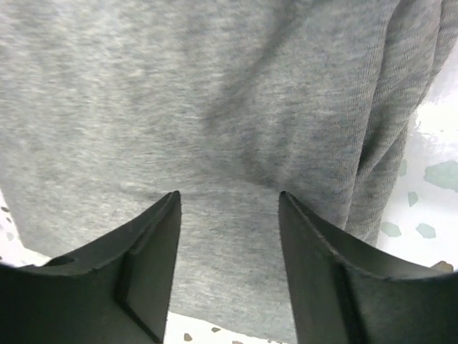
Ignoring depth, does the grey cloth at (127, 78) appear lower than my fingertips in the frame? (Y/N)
N
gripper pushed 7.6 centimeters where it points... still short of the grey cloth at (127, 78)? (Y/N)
N
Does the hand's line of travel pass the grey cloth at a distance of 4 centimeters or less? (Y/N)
N
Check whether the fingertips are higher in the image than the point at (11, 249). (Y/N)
Y
